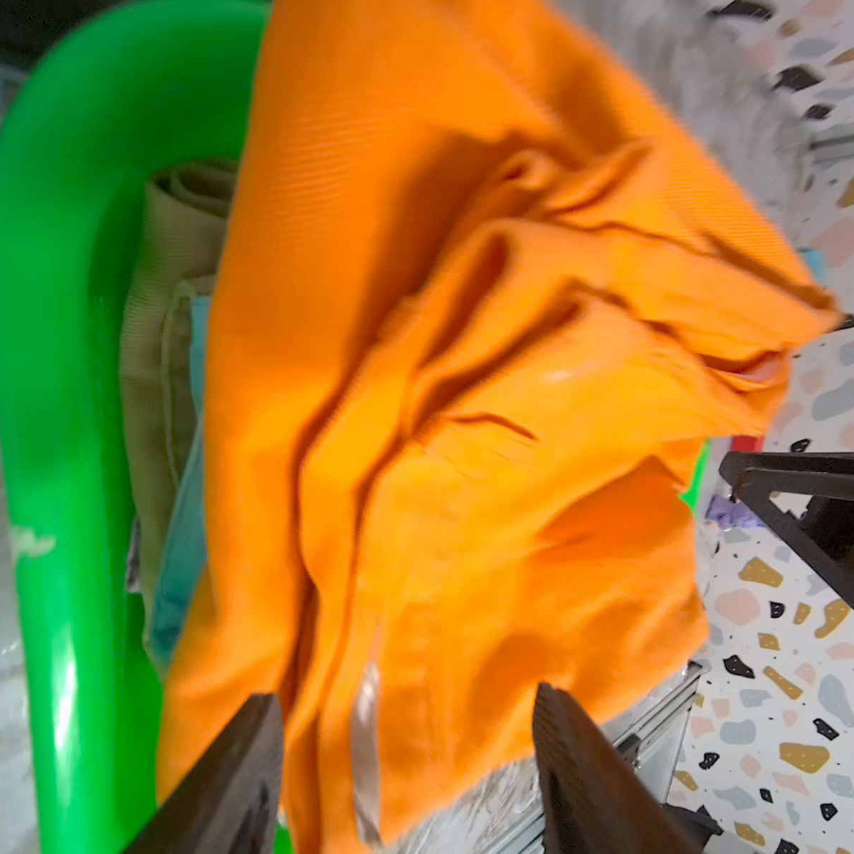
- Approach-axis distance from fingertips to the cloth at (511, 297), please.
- 0.050 m
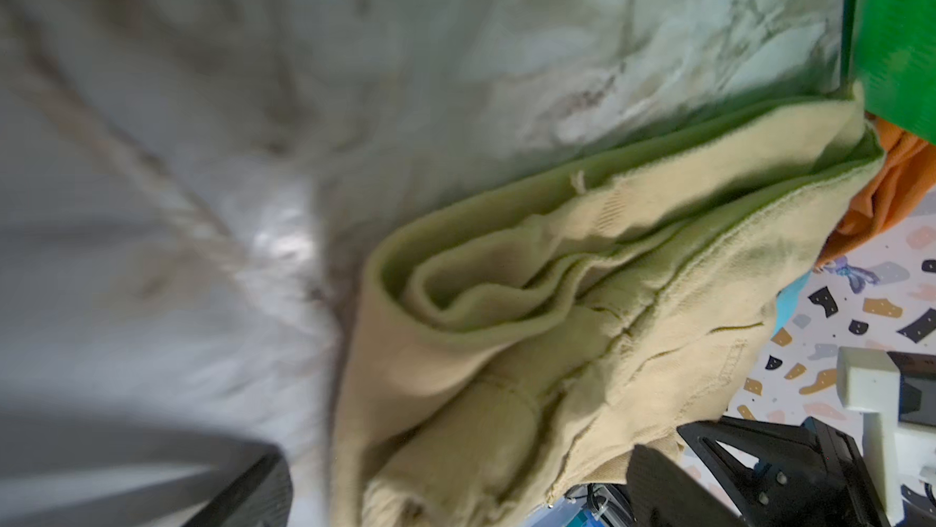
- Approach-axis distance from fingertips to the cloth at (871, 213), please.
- 0.237 m
